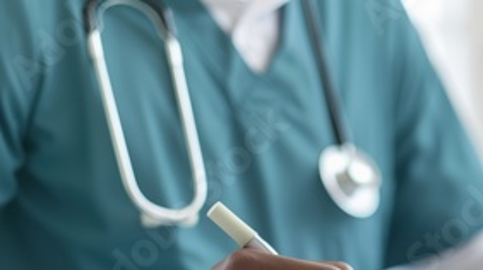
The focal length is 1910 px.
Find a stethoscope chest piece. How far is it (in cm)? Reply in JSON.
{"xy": [351, 180], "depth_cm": 125.8}
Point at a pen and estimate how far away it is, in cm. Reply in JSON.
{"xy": [259, 243], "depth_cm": 88.6}
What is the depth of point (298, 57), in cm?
127.5
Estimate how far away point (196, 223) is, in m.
1.180
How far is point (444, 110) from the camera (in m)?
1.416
